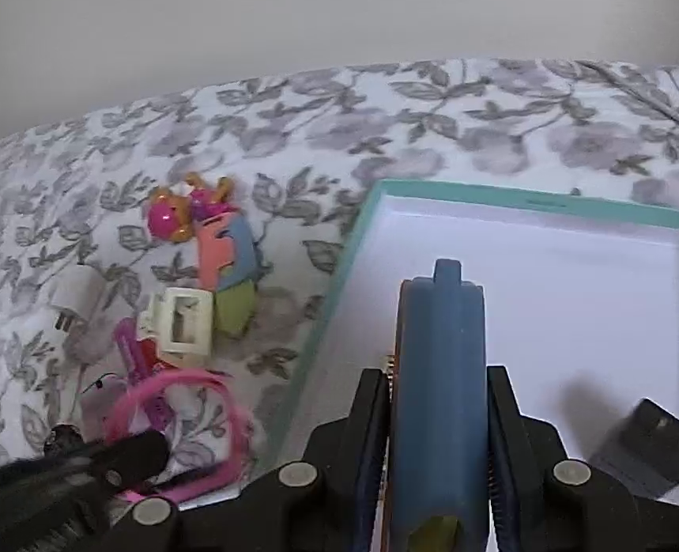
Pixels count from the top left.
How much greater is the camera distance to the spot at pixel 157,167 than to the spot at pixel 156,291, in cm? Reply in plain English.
The depth of the spot at pixel 157,167 minus the depth of the spot at pixel 156,291 comes out to 10.5 cm.

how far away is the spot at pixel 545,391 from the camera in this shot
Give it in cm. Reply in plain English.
The depth of the spot at pixel 545,391 is 24.4 cm.

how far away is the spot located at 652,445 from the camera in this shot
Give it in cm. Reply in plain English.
Measured from the camera, the spot located at 652,445 is 16.5 cm away.

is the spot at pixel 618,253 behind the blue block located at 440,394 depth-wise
Yes

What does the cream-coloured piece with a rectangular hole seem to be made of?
Plastic

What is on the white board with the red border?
The border is green, not red; a dark box-like object is on it.

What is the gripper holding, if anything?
The gripper is holding a blue, upright object between its black jaws.

